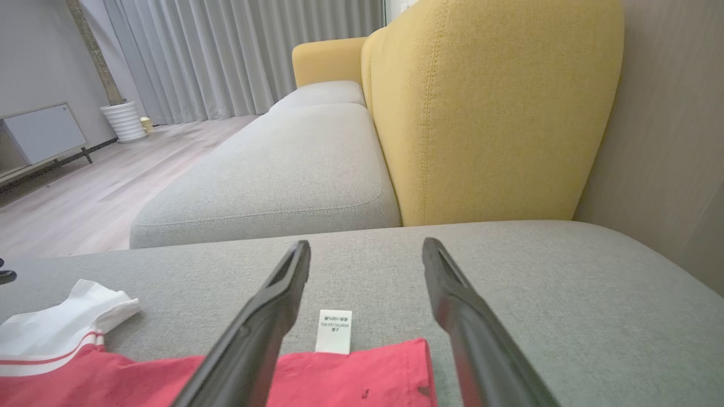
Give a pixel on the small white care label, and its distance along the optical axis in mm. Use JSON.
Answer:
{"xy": [334, 331], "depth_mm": 217}

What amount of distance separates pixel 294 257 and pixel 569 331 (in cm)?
24.1

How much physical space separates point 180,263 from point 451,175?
405 mm

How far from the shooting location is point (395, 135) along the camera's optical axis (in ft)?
1.91

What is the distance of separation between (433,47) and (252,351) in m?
0.43

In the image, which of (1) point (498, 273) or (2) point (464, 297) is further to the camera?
(1) point (498, 273)

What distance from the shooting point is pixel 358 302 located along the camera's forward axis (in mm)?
261

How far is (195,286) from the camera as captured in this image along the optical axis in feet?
0.98

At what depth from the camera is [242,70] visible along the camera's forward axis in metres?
3.21

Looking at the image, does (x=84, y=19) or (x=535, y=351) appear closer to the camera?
(x=535, y=351)

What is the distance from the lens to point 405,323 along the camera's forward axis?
237mm

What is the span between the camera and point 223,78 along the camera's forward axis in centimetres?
324.2

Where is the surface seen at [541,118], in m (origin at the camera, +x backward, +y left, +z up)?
(-0.392, -0.255, 0.153)

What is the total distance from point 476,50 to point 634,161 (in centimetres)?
28.7

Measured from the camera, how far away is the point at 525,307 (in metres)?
0.24

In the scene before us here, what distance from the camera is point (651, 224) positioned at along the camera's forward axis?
0.38 m

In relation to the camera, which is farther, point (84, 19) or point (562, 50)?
point (84, 19)

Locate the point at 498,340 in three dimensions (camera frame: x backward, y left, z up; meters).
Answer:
(-0.066, -0.032, -0.027)
